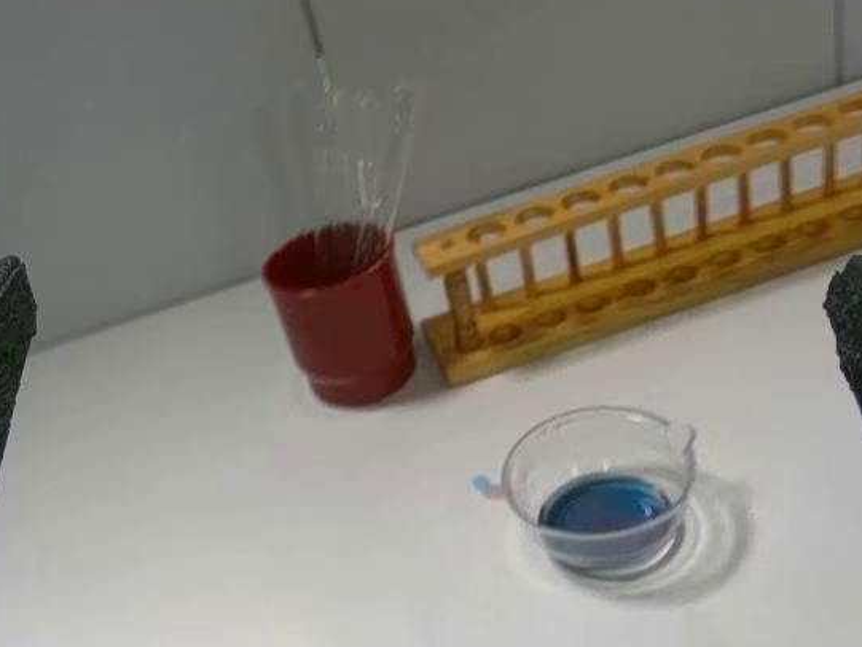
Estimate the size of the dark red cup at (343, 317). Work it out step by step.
Real span ≈ 11.0 cm
Endpoints: (318, 230), (368, 401)
Span in pixels = √((368 − 318)² + (401 − 230)²) = 178 px
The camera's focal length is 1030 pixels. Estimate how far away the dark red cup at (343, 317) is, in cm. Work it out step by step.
Depth = focal length × real span ÷ span in pixels = 1030 × 11.0 ÷ 178 = 63.7 cm
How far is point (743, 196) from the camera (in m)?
0.637
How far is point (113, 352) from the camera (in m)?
0.752
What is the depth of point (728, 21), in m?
0.768
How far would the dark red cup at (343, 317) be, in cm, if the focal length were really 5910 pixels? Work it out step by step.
Depth = focal length × real span ÷ span in pixels = 5910 × 11.0 ÷ 178 = 365.2 cm
